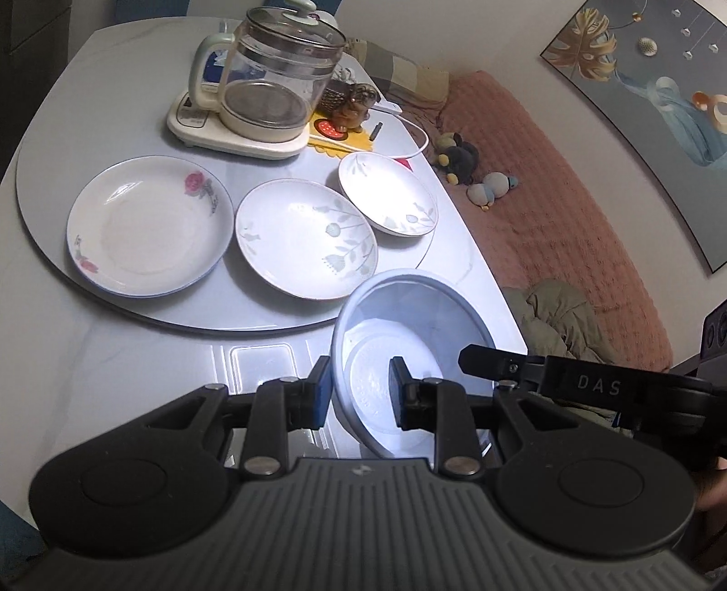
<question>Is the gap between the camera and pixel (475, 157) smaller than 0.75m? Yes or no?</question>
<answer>no</answer>
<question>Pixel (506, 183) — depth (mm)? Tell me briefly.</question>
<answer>Pixel (506, 183) has a depth from the camera of 1499mm.</answer>
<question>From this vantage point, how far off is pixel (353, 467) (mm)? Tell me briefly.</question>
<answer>The distance between the lens and pixel (353, 467) is 61mm.</answer>
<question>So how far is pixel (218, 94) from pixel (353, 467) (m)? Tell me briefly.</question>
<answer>Taking depth into account, pixel (218, 94) and pixel (353, 467) are 0.511m apart.</answer>
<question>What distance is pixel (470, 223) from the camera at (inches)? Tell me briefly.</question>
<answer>The depth of pixel (470, 223) is 55.4in.</answer>
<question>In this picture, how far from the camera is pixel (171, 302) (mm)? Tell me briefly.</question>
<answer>Seen from the camera, pixel (171, 302) lies at a depth of 322mm.</answer>
